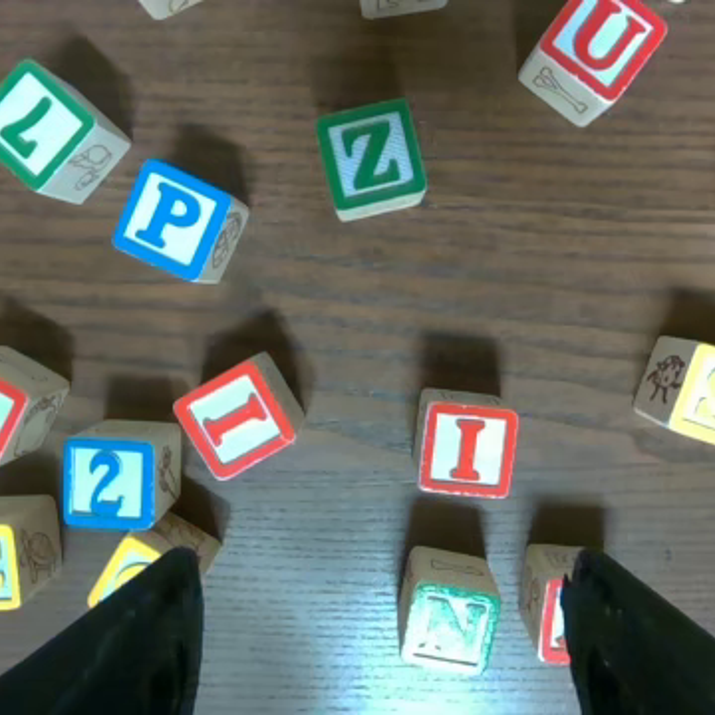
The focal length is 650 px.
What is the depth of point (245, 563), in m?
0.244
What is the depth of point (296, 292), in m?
0.233
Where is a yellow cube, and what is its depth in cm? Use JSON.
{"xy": [712, 386], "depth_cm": 20.8}
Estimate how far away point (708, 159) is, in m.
0.229
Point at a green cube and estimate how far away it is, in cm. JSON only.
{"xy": [376, 171], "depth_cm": 20.0}
